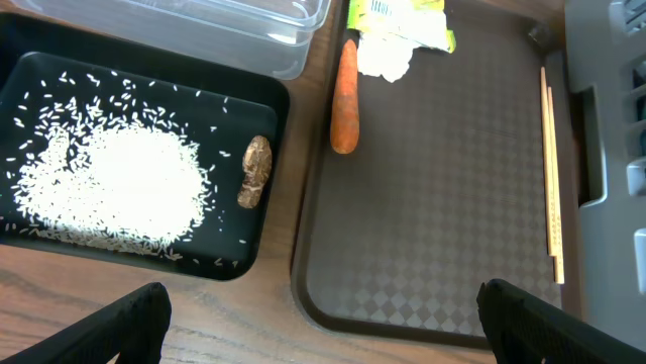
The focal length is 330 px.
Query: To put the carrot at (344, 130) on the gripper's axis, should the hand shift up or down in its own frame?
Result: down
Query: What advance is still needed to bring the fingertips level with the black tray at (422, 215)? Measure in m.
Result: 0.219 m
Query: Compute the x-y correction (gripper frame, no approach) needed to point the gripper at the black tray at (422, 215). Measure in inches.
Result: right by 4.0 in / down by 4.3 in
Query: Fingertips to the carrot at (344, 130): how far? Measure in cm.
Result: 23.9 cm
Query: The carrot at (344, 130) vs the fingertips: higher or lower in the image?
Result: higher
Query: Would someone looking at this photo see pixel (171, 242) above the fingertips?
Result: yes
